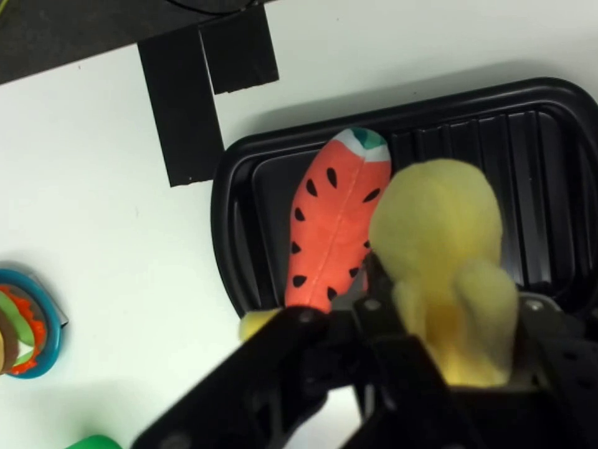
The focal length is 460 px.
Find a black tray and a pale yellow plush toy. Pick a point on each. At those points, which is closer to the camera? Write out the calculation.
Black tray: at (527, 128), depth ≈ 28.4 cm
Pale yellow plush toy: at (435, 222), depth ≈ 15.0 cm
Compare the depths: 15.0 < 28.4
Closer to the camera: pale yellow plush toy
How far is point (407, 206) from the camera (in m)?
0.157
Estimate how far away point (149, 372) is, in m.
0.387
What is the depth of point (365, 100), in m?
0.306
